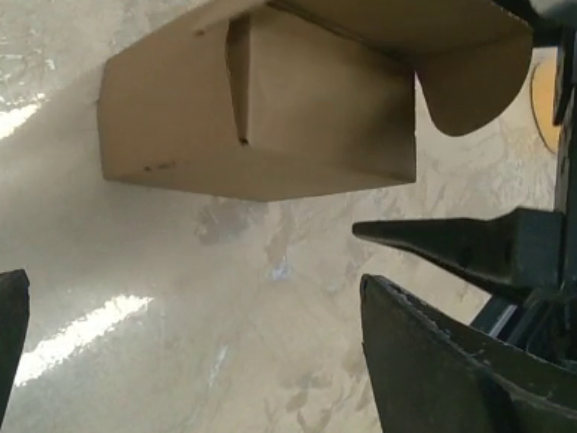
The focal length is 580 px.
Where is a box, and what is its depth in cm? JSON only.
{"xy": [271, 94], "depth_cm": 21.5}
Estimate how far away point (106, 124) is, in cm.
27.6
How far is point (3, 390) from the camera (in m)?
0.129
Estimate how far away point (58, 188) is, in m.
0.266
